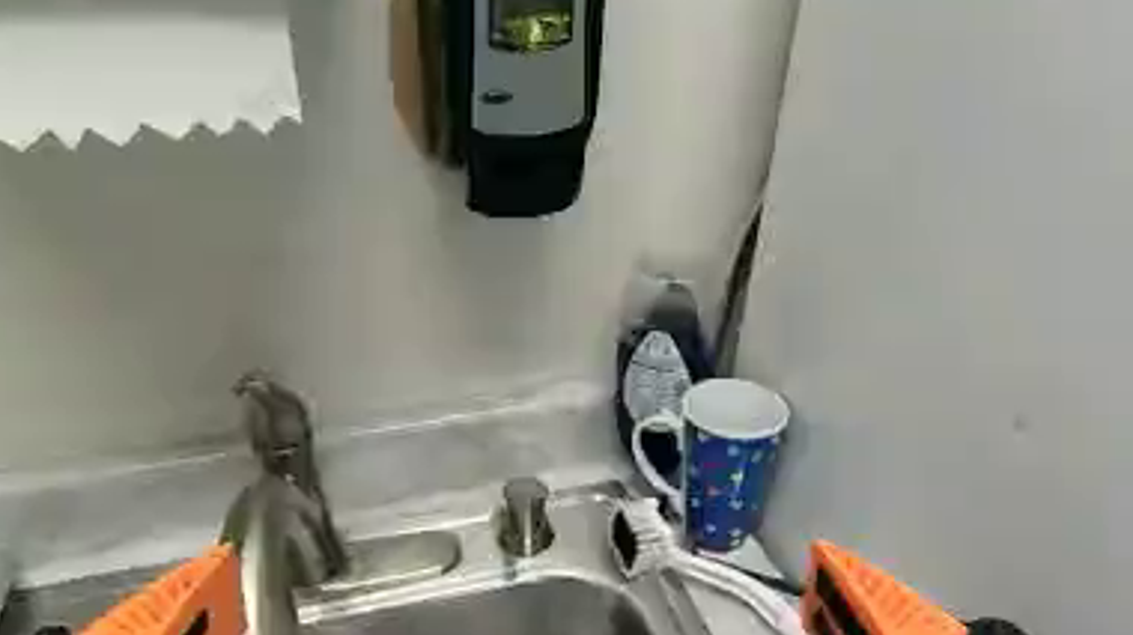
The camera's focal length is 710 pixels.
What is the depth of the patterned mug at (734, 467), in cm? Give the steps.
True size: about 12.0 cm
Opposite edges: (686, 395), (762, 509)
Size in the image = sqrt((762 - 686)^2 + (509 - 395)^2) = 137 px
Distance from the camera = focal length * true size / size in the image = 710 * 12.0 / 137 = 62.2 cm
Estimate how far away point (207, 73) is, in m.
0.332
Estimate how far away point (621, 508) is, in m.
0.636
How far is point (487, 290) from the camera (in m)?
0.651
